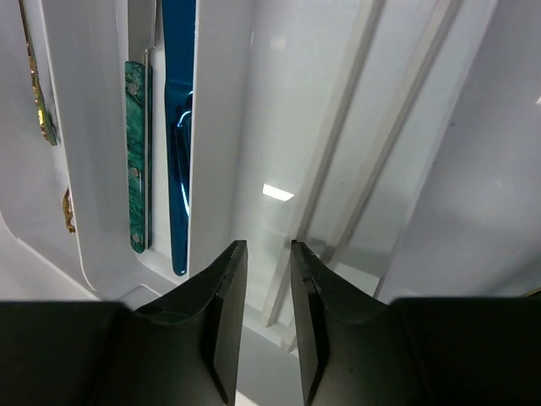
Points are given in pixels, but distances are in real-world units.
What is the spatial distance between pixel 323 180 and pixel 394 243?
0.122 ft

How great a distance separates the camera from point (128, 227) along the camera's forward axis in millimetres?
219

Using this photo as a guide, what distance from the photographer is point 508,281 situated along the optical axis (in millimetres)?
111

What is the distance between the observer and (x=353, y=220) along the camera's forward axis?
136 mm

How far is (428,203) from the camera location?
4.61 inches

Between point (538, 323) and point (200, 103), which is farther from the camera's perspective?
point (200, 103)

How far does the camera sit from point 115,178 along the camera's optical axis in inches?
7.75

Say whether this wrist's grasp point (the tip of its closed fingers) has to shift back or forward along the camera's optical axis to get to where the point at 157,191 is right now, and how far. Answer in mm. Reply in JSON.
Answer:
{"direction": "forward", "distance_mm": 44}

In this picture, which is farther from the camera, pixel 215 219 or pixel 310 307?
pixel 215 219

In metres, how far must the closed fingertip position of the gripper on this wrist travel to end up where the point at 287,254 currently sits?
0.016

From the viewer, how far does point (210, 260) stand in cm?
17.0

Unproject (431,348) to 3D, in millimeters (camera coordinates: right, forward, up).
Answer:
(15, 31, -14)

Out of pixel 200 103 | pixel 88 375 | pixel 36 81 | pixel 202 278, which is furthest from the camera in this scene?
pixel 36 81

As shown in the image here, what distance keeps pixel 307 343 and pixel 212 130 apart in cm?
9.2

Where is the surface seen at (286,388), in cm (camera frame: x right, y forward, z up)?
(1.0, 17.0, -9.6)

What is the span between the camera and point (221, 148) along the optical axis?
0.481 ft

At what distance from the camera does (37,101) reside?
207 mm

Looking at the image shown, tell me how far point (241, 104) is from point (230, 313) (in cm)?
8.7

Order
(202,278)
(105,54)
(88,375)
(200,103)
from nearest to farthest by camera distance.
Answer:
(88,375) < (202,278) < (200,103) < (105,54)

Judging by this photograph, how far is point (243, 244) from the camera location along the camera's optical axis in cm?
14.2

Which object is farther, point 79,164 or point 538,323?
point 79,164

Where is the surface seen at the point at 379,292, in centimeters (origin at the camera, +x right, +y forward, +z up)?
(4.7, 14.1, -3.8)

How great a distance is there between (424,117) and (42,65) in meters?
0.217

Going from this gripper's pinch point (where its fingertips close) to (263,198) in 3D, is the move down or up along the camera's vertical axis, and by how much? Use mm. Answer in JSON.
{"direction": "up", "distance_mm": 22}

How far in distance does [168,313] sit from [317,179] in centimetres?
8.7

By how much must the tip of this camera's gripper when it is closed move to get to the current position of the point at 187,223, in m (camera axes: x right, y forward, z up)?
(-0.044, 0.035, 0.009)

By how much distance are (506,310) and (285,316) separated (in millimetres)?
154
